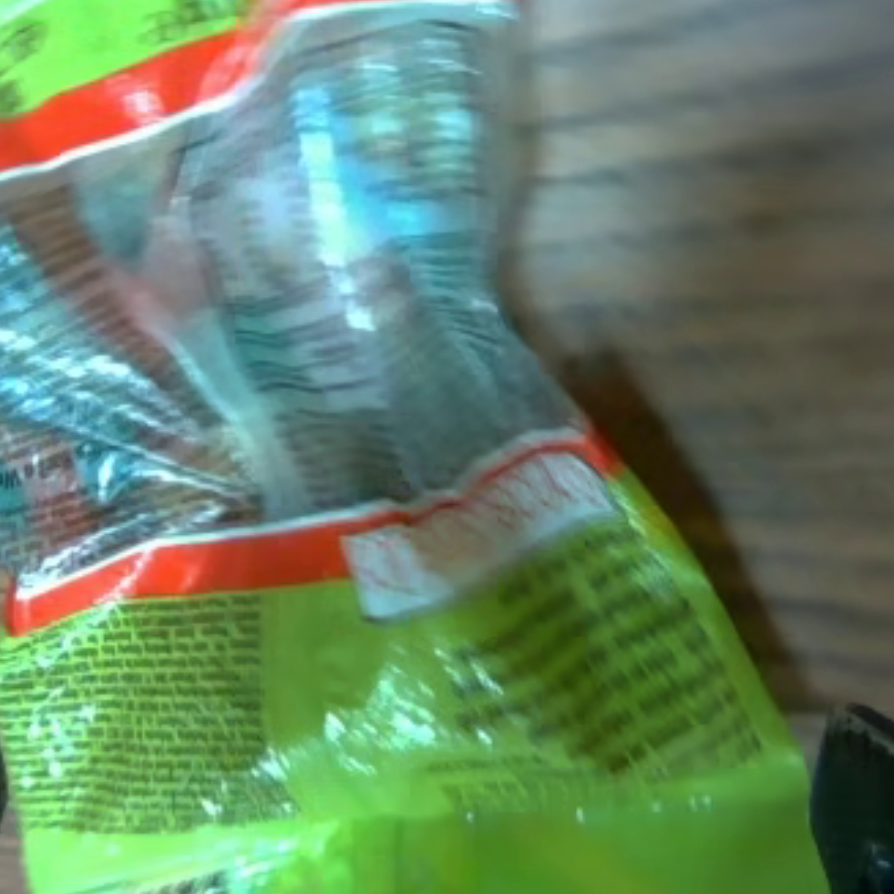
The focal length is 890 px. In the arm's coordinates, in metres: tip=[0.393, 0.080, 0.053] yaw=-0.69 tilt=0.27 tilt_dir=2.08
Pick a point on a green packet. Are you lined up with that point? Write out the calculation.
Green packet: at (460, 758)
Where the gripper would land: (450, 624)
Offset right in the image ≈ 0.003 m
Offset up in the image ≈ -0.018 m
Image right, in the arm's axes = (cos(yaw), sin(yaw)) = (cos(-0.69), sin(-0.69)) = (0.771, -0.637)
Image up, in the arm's axes = (-sin(yaw), cos(yaw)) = (0.637, 0.771)
Move = offset right × image right + offset up × image up = 0.003 × (0.771, -0.637) + (-0.018) × (0.637, 0.771) = (-0.009, -0.016) m
New position = tip + move = (0.393, 0.080) + (-0.009, -0.016) = (0.384, 0.064) m
Distance to move = √((-0.009)² + (-0.016)²) = 0.018 m
Lined up (within 0.02 m)? 0.018 < 0.02, so yes
